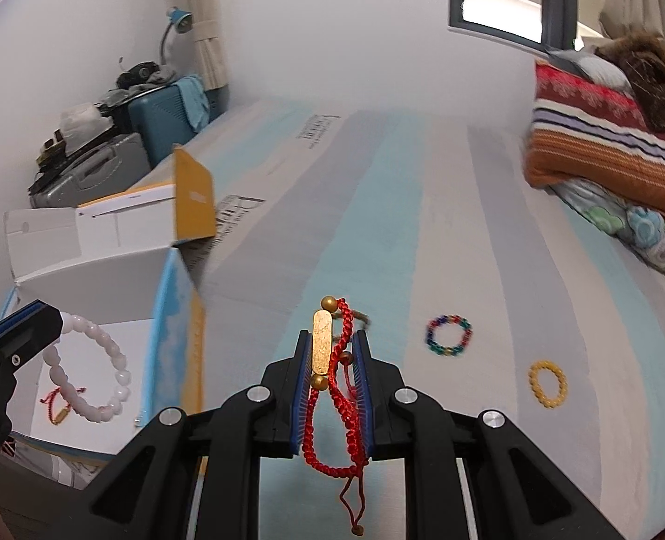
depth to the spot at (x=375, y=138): 33.1 inches
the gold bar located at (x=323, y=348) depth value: 4.7 inches
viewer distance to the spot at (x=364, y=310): 14.6 inches
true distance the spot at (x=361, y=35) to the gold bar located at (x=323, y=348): 46.7 inches
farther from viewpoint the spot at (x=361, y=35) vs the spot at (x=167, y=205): the spot at (x=361, y=35)
